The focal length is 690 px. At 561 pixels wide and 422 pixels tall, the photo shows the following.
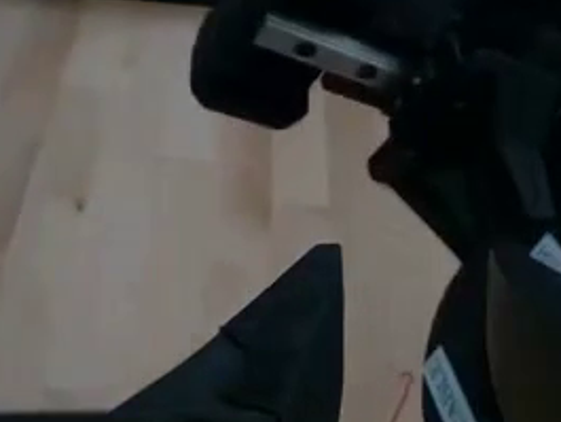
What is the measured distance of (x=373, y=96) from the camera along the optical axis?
208 mm

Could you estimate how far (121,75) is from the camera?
1.915 feet

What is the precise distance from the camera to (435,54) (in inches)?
7.76

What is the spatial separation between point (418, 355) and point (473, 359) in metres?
0.308

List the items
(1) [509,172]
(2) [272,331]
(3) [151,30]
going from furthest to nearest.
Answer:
(3) [151,30] > (1) [509,172] > (2) [272,331]

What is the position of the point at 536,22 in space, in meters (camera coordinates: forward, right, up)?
(0.205, 0.080, 0.059)

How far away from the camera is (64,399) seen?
41.8cm

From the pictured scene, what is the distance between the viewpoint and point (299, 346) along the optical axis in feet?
0.233

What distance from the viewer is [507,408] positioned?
0.091 metres

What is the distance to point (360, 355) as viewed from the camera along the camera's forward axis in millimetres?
449

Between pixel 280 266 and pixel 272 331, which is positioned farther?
pixel 280 266

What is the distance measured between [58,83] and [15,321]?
211 mm

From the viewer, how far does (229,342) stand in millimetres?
74

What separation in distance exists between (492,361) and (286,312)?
3.5cm

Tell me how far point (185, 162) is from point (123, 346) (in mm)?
153

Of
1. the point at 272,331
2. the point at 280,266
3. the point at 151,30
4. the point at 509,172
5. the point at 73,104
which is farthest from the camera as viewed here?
the point at 151,30

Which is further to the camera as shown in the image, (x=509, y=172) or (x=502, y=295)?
(x=509, y=172)

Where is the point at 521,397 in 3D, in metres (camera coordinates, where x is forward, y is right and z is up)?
(0.086, 0.031, -0.024)

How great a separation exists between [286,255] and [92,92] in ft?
0.709

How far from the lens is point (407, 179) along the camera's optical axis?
0.694 feet

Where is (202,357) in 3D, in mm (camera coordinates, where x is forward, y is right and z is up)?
(70, -7, -14)

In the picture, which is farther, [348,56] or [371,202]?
[371,202]

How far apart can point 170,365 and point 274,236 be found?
0.117 metres
